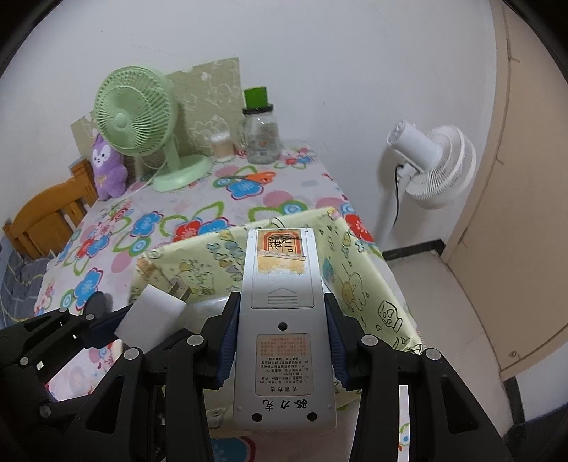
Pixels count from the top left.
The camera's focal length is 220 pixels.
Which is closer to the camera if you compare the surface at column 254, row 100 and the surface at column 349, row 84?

the surface at column 254, row 100

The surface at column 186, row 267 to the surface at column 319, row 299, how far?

roughly 143 millimeters

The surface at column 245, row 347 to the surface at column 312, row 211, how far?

roughly 142 millimeters

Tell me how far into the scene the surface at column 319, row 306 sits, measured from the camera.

roughly 104 millimeters

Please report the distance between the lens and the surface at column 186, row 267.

roughly 197 millimeters

